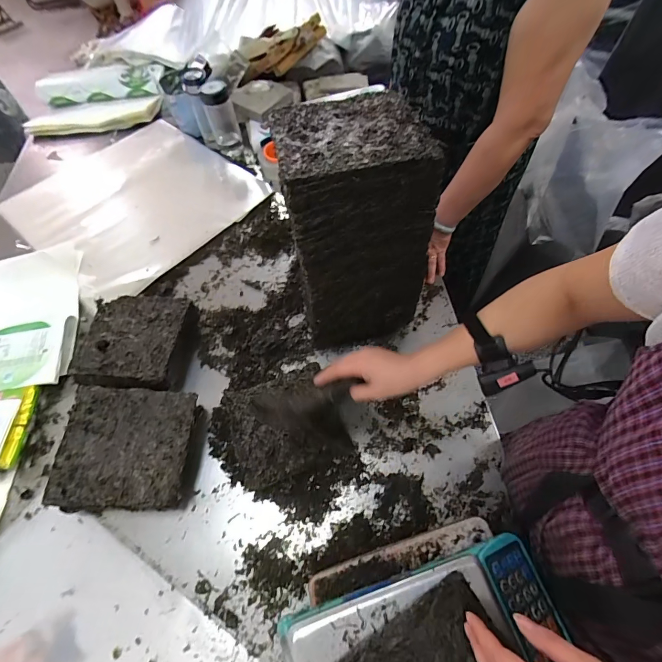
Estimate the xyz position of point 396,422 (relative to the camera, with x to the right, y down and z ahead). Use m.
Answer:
(0.122, 0.170, 0.667)

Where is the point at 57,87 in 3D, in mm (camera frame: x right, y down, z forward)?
(-961, -855, 1256)

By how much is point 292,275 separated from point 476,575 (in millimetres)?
655

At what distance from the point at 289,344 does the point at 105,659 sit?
0.56 m

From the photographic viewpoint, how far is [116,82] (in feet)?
4.17

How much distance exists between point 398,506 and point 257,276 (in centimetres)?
58.0

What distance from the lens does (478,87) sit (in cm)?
62.9

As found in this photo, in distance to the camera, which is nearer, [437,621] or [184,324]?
[437,621]

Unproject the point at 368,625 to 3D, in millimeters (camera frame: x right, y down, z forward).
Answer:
(41, 320, 389)

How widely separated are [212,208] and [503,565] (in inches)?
37.63

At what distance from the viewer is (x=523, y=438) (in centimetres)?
55.5

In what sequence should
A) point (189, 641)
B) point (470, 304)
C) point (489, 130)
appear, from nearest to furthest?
point (189, 641)
point (489, 130)
point (470, 304)

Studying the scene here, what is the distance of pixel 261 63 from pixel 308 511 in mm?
1279

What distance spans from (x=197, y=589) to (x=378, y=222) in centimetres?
61.8

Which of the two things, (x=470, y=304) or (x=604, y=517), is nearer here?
(x=604, y=517)

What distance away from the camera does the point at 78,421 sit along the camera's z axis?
0.60 m

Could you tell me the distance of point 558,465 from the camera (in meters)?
0.42

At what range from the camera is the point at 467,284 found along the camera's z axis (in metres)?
1.10

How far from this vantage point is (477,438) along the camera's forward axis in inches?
25.56

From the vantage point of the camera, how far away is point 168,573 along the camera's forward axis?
56.6cm

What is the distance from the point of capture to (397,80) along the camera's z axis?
75.4cm

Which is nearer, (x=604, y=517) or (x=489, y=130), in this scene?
(x=604, y=517)

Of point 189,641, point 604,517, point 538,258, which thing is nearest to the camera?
point 604,517
